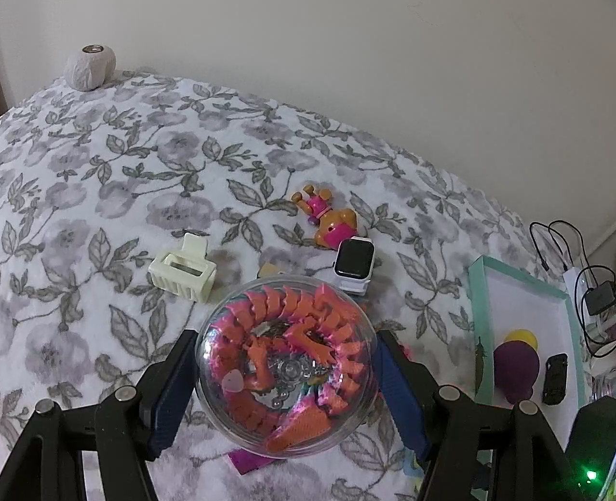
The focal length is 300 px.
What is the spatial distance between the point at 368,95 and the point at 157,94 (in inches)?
14.39

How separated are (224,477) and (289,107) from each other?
50.3cm

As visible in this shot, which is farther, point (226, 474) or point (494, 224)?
point (494, 224)

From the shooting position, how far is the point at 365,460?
0.19m

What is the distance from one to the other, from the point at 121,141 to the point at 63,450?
1.328 feet

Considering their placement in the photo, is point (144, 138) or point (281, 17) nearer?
point (144, 138)

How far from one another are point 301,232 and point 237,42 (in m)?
0.39

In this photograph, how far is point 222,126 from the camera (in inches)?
15.38

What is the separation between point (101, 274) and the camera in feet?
0.74

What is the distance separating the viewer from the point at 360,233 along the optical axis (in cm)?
32.7

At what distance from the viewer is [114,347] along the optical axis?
19.4 centimetres

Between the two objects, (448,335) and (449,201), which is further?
(449,201)

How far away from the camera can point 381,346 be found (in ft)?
0.34

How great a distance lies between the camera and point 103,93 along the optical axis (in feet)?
1.31

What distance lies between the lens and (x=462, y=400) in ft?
0.22

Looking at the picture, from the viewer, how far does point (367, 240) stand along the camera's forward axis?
27.2 centimetres

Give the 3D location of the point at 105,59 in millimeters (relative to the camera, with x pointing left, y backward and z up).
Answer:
(376, -379, 375)

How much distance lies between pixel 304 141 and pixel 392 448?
0.39 meters

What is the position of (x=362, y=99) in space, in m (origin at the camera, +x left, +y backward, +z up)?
(-0.096, -0.454, 0.257)

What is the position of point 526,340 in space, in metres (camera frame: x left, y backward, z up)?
(-0.237, -0.244, -0.093)

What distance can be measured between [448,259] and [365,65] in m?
0.33

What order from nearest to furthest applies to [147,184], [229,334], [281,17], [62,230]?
[229,334]
[62,230]
[147,184]
[281,17]

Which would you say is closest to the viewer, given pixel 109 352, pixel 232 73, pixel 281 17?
pixel 109 352
